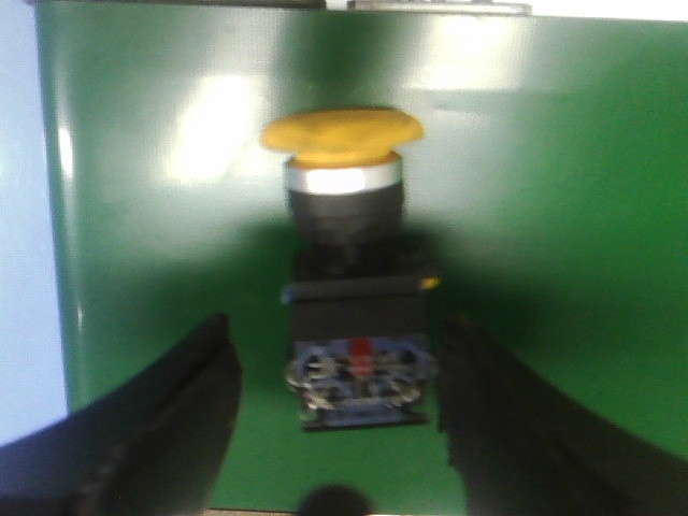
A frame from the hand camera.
1. If you measured from the camera, would the point at x=115, y=215 or the point at x=127, y=406 be closer?
point at x=127, y=406
2. What's the 3D distance the point at x=458, y=57 to the point at x=321, y=190? Use cm.
5.2
3. What depth would a depth sensor at the camera report for the point at x=321, y=190? Use cm.
12.5
4. At what distance from the camera does the point at x=434, y=484 appear? Use cm.
16.6
5. The point at x=161, y=341 — depth? Use cm.
15.9
6. Let me know the depth of the point at x=271, y=367. Use cm.
15.9
